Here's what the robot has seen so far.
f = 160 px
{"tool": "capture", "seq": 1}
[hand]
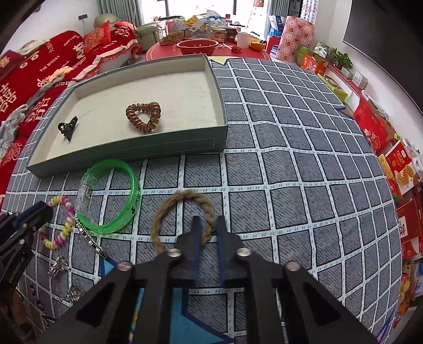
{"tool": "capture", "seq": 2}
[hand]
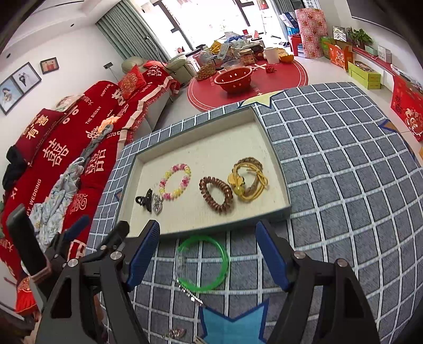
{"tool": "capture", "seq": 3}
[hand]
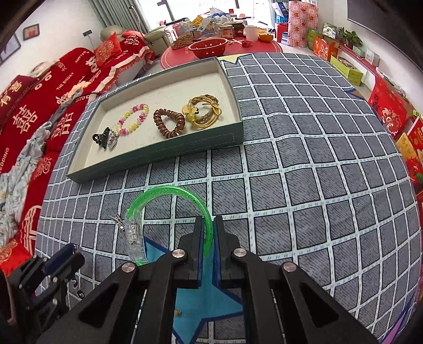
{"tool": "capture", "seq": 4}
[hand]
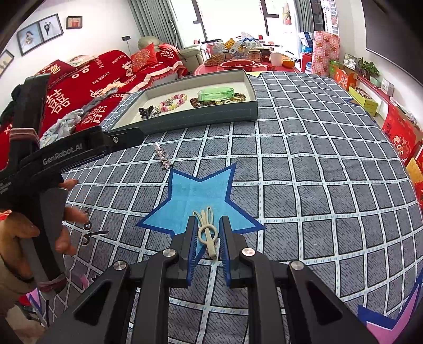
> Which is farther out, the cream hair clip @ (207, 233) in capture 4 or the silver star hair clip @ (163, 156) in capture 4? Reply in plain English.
The silver star hair clip is further.
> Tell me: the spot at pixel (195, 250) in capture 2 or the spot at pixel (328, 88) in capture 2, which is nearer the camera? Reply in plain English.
The spot at pixel (195, 250) in capture 2, I think.
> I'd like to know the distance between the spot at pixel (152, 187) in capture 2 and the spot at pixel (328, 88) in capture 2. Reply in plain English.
18.2 in or so.
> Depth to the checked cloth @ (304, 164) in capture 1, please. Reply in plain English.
6.2 in from the camera.
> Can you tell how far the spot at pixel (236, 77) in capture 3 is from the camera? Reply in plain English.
That's 10.2 in.
